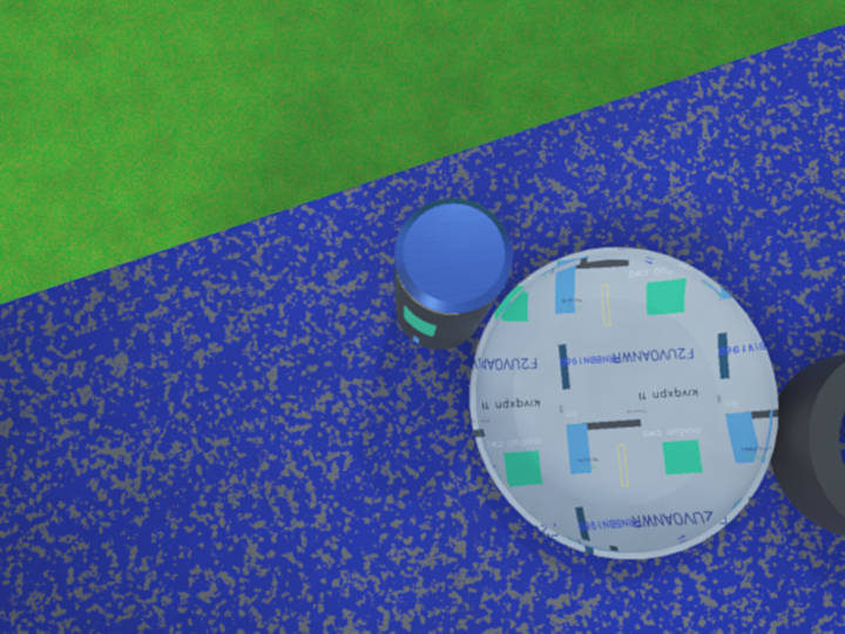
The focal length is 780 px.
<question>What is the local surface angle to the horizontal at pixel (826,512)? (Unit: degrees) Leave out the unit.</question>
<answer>90</answer>
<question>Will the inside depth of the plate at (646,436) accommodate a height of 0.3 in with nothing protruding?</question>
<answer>Yes.</answer>
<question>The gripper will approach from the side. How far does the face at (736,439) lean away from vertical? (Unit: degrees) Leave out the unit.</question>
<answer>60</answer>
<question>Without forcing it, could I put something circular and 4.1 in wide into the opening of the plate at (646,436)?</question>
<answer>Yes.</answer>
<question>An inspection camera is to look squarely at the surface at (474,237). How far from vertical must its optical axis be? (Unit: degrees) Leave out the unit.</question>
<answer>0</answer>
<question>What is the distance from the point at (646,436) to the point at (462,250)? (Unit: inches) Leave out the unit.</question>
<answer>7.6</answer>
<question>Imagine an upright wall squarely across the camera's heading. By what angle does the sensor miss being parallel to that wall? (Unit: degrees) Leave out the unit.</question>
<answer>80</answer>
